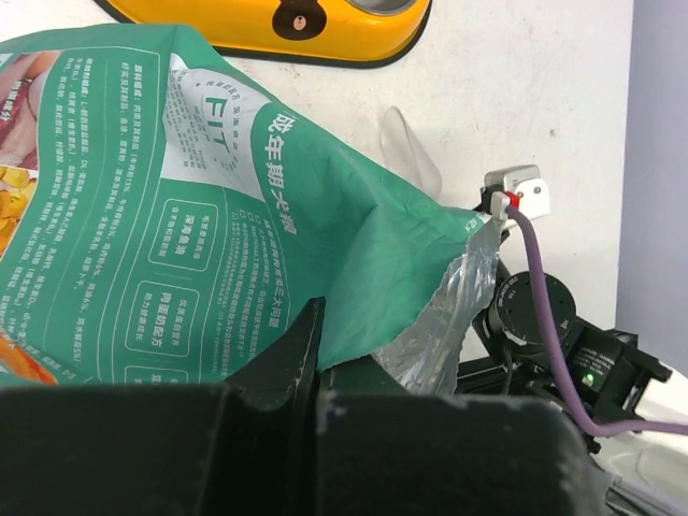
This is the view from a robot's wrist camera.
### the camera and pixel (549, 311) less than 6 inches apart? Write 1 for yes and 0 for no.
0

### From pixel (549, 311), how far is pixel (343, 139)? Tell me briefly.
From pixel (549, 311) to pixel (343, 139) it is 10.9 inches.

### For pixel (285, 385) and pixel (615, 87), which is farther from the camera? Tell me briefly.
From the camera's viewpoint, the farther of pixel (285, 385) and pixel (615, 87) is pixel (615, 87).

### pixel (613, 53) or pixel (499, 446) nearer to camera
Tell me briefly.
Between pixel (613, 53) and pixel (499, 446), the one more in the foreground is pixel (499, 446).

